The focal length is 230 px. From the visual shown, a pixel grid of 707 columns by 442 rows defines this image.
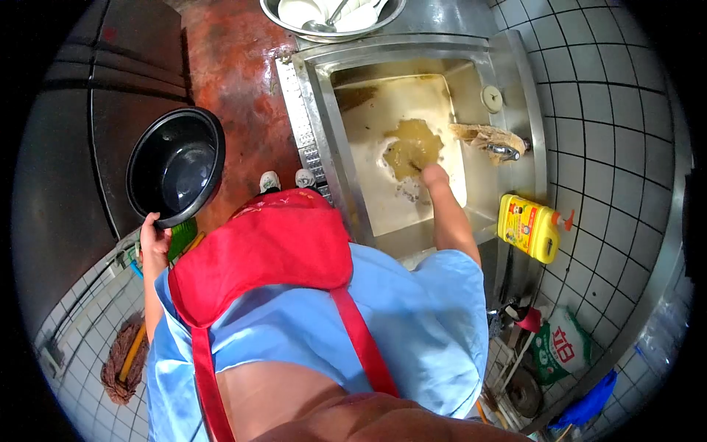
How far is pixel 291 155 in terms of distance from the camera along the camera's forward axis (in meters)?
1.141

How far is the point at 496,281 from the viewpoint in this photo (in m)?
0.704

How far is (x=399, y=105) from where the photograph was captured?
0.620 meters

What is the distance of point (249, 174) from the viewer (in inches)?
44.17

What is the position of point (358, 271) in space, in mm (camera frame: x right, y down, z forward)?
(3, 50, 239)

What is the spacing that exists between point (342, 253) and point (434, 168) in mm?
396

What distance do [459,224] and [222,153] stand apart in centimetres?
52.6

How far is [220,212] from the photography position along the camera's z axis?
1.149 meters

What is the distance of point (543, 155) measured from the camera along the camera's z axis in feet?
1.378

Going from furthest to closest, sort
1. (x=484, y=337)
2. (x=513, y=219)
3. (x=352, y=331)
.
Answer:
(x=513, y=219), (x=484, y=337), (x=352, y=331)

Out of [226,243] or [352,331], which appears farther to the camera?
[226,243]

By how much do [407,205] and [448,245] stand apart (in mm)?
358

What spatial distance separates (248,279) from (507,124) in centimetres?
70.7

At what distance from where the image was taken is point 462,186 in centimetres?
74.4

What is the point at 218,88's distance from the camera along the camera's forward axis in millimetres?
885

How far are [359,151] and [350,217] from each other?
234 mm

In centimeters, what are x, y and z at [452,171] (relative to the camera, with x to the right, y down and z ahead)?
(33.6, -18.7, 72.3)

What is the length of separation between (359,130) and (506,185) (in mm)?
478

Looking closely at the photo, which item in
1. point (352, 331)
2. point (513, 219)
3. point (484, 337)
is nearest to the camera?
point (352, 331)

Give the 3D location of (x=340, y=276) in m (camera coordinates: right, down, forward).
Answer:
(-0.015, 0.050, 0.218)

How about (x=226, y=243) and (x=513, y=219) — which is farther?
(x=513, y=219)

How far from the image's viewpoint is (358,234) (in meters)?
0.556
